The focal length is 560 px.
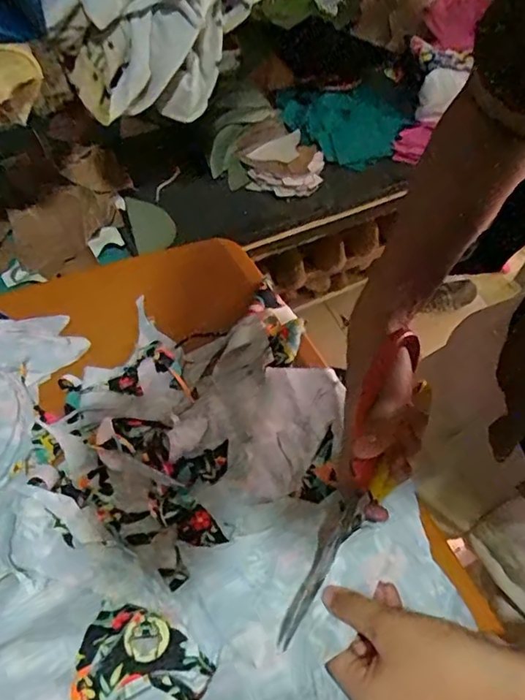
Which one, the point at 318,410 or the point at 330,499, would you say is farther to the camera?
the point at 318,410

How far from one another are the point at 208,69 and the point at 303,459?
38.0cm

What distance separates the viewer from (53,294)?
52.0 cm

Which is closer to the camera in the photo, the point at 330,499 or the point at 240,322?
the point at 330,499

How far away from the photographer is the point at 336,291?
1185mm

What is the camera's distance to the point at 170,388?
46.9 centimetres

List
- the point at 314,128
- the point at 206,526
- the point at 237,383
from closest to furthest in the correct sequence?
the point at 206,526 < the point at 237,383 < the point at 314,128

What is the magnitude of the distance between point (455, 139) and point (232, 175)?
0.400 metres

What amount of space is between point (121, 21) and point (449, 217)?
0.321 metres

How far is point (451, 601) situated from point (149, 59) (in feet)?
1.634

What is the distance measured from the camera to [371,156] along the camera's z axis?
0.781 meters

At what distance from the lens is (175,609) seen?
0.368 metres

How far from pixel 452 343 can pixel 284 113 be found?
1.409ft

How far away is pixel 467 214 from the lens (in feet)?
1.276

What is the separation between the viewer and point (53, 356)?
1.583 ft

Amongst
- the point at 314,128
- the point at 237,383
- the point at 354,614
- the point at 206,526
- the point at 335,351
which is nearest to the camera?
the point at 354,614

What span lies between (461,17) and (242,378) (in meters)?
0.864

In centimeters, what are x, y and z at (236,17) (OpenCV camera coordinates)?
(-2.5, -31.8, 53.0)

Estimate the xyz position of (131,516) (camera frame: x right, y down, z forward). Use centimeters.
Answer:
(-9.4, 12.1, 40.2)

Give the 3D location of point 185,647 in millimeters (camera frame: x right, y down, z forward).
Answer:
(-49, 190, 356)

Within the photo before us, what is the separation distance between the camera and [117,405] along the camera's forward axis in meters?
0.454

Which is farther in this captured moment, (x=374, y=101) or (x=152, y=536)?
(x=374, y=101)

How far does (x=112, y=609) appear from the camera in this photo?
0.366 m
